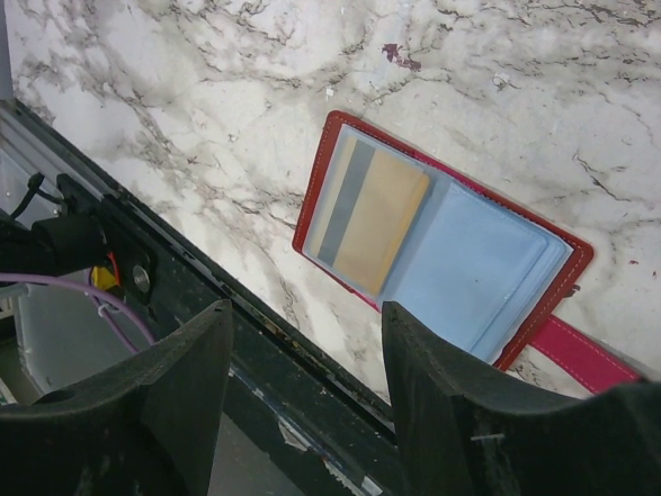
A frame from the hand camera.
Q: I'm trying to figure out if the surface at <60, 102> or the surface at <615, 126> is closer to the camera. Which?
A: the surface at <615, 126>
Q: I'm trying to figure out if the surface at <175, 381> or the surface at <181, 55> is closer to the camera. Which?
A: the surface at <175, 381>
Q: I'm trying to figure out if the surface at <300, 217> or the surface at <123, 310> is closer to the camera. Which?
A: the surface at <300, 217>
